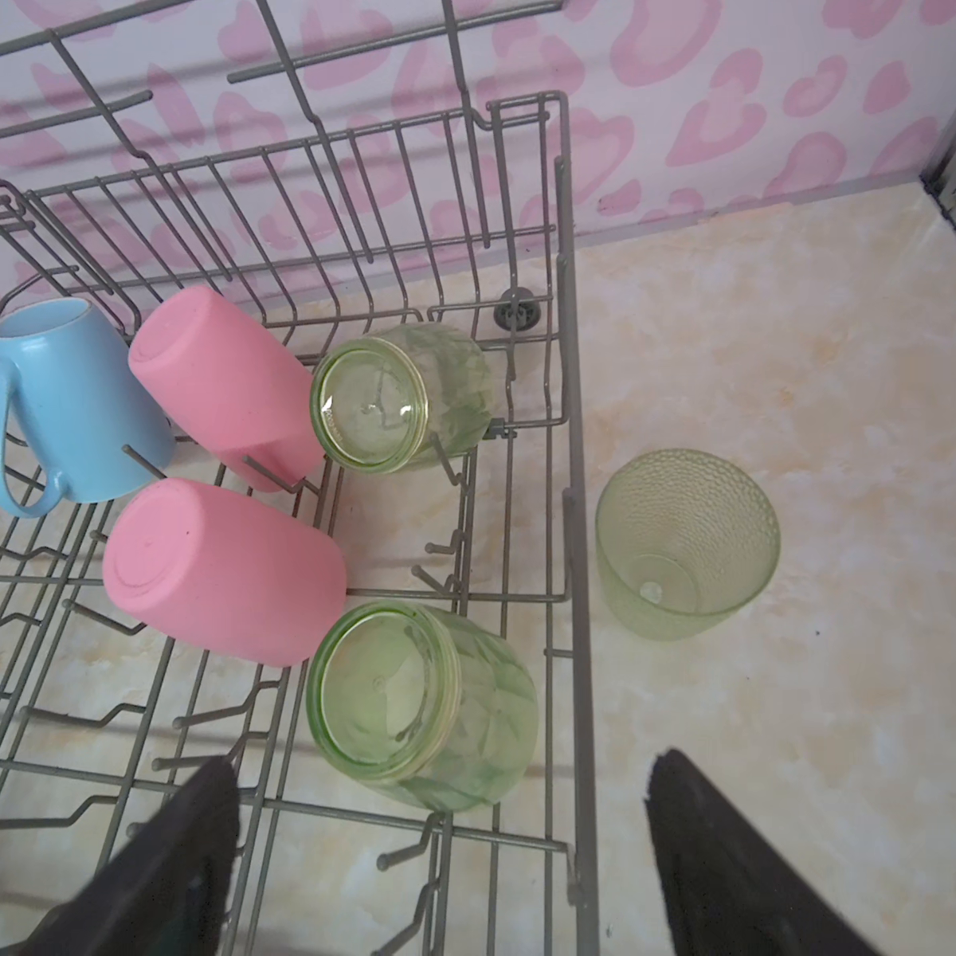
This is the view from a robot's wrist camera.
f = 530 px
A rangefinder aimed at the light-blue handled mug accidentally measured the translucent yellow-green tumbler at (421, 703) instead. Is the resulting reading for the light-blue handled mug too low or too high?
too low
If the camera's view of one object were obstructed by the other after lining them up, which would be doing the obstructing, the light-blue handled mug or the translucent yellow-green tumbler at (421, 703)?
the translucent yellow-green tumbler
If the wrist camera rolled 180 degrees about its lens axis, on which side of the translucent yellow-green tumbler at (421, 703) would the light-blue handled mug appear, left or right?
right
If the light-blue handled mug were pushed toward the right edge of the photo, would it get horizontally farther from the opaque pink tumbler at (223, 389)?
no
In a left-right mirrored copy of the photo, which side of the opaque pink tumbler at (223, 389) is the translucent yellow-green tumbler at (421, 703) on, left or right?
left
Ranking the objects by how close they appear to the image's bottom edge, closest first, does the translucent yellow-green tumbler at (421, 703) rank above the light-blue handled mug?
yes
